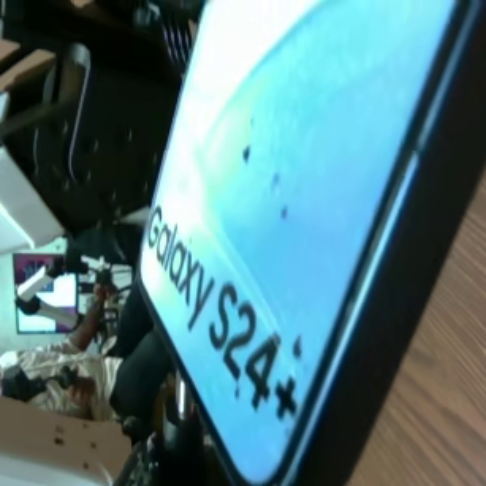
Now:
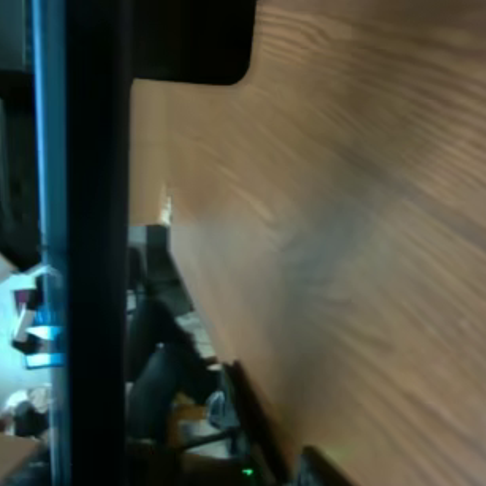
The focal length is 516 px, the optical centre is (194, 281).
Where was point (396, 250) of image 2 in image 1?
[455, 263]
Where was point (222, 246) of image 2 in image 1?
hidden
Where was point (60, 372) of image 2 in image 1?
moved
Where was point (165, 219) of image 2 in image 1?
hidden
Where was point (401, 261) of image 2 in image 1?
[459, 275]
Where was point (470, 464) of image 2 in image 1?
out of view
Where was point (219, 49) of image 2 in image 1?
moved
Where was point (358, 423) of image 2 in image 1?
[384, 432]
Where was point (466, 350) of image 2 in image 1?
out of view
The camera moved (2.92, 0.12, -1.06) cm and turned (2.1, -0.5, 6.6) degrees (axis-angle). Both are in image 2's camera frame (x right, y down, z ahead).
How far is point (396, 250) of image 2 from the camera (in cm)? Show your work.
In image 1: (455, 263)
Lens distortion: small
Corrected for the turn = (455, 263) rotated by (-2.1, 0.5, -6.6) degrees = (458, 252)
Parallax in x = 458 - 396 = 62 px
Pixels from centre = 458 - 194 = 264 px
Depth = (focal length * move right - pixels from centre * move ahead) / parallax = (516 * 2.92 - 264 * (-1.06)) / 62 = (1506.72 - (-279.84)) / 62 = 1786.56 / 62 = 28.8 cm
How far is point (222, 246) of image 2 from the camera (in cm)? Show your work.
In image 1: hidden, so can't triangulate
Estimated depth: about 61.7 cm
